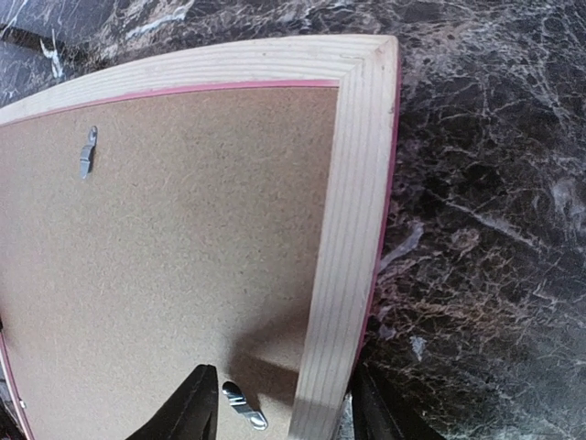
### Is the surface at x=416, y=415 or the surface at x=16, y=279 the nearer one?
surface at x=416, y=415

### Camera-to-surface at x=483, y=393 range? (in cm) No need to be exact. Just the number.
8

### Give me the range from the camera to the surface at x=110, y=257. (in cm) No need to be exact. Just the number.
13

